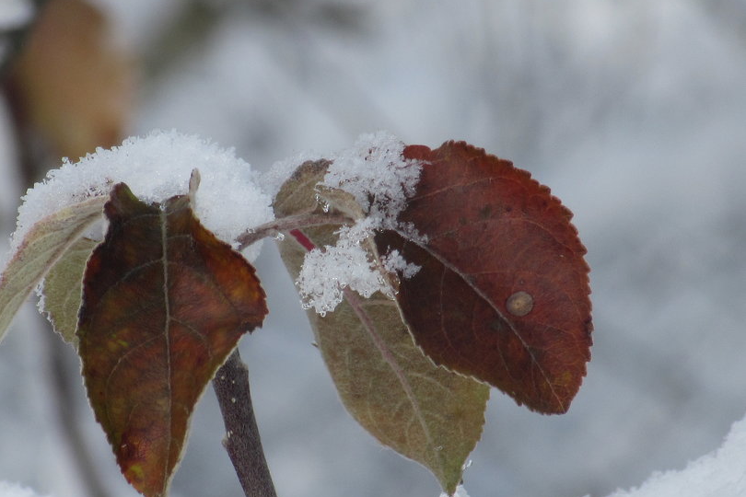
Query: depth from camera for the green leaf at (384, 356)
Measure in cm. Tell me briefly.
Result: Somewhere near 23.3 centimetres.
Query: How far is the reddish brown leaf at (160, 329) from me, looking through this camera (cm)? Tell me briefly.
Result: About 20.4 centimetres from the camera.
Query: how far away is the clump of snow at (157, 183) from the camera in this shot
Measure in cm. Tell me briefly.
Result: 22.0 centimetres or so.
Query: is the spot at (397, 381) further away than 9.7 centimetres from cam
(Y/N)
Result: Y
Query: What's the range from the camera to the spot at (355, 309) (cm)? Tell me briefly.
Result: Depth: 23.4 centimetres.
